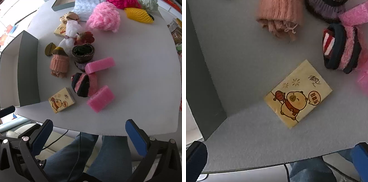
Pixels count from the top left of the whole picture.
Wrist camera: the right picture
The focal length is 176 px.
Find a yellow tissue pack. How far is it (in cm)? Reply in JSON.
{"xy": [298, 95], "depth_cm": 21.6}
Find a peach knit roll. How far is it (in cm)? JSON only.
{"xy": [280, 7], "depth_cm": 17.6}
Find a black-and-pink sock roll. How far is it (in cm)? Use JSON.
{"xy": [339, 51], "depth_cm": 19.0}
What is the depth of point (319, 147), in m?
0.241
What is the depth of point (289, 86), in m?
0.215
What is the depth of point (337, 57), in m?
0.195
